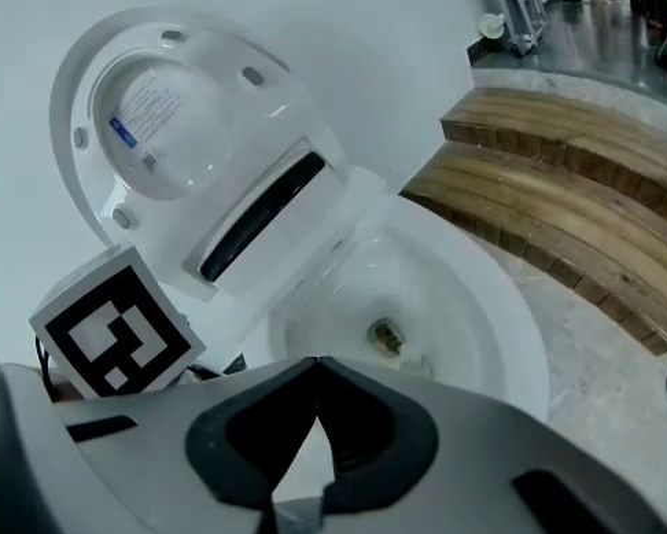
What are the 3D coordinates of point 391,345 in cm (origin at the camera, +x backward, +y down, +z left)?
(-49.1, 19.3, -14.5)

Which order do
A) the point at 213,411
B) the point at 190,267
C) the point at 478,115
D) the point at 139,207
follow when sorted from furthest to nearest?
1. the point at 478,115
2. the point at 190,267
3. the point at 139,207
4. the point at 213,411

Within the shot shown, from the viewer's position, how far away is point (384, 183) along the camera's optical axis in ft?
1.181

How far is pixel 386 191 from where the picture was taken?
0.369 m

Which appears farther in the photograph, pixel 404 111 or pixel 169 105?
pixel 404 111

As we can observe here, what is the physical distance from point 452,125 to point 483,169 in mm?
254

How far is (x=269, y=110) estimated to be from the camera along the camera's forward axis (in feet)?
0.833

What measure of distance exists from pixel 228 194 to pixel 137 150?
220mm

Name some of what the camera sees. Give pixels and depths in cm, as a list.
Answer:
- bowl (476,312): 21.3 cm

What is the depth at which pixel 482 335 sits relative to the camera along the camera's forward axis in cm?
21.2

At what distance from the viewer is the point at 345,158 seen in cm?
35.4

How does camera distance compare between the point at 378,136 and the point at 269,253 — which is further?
the point at 378,136

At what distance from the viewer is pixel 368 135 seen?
611 millimetres

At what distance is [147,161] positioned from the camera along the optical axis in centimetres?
26.7

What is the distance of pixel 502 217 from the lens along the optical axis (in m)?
0.519

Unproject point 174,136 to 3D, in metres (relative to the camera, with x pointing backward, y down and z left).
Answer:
(-0.272, -0.236, 0.283)

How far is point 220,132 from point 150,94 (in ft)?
0.569

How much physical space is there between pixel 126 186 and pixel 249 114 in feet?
0.722
